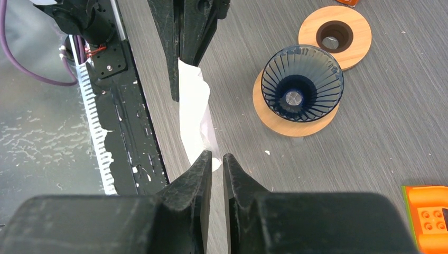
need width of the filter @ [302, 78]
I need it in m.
0.095 meters

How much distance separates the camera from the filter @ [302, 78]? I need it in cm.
32.2 centimeters

